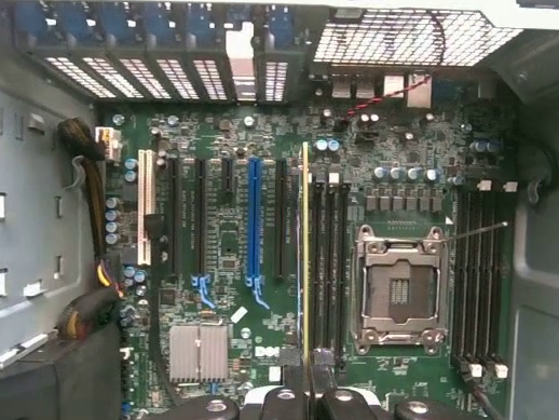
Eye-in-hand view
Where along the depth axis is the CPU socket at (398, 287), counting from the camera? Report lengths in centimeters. 33.6
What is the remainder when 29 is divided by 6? The remainder is 5.
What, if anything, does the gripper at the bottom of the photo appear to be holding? It appears to be holding a long, thin, yellowish strip that points up across the photo.
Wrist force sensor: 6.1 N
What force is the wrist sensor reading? The wrist sensor is reading 6.1 N.
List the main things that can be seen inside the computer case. Circuit board, CPU socket, memory slots, expansion slots, heatsink, cables, vented metal panels
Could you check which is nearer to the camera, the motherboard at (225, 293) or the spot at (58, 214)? spot at (58, 214)
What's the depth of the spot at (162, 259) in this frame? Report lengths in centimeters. 33.3
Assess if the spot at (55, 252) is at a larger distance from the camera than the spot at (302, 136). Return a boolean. false
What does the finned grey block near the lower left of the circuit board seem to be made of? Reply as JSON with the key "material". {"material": "metal"}
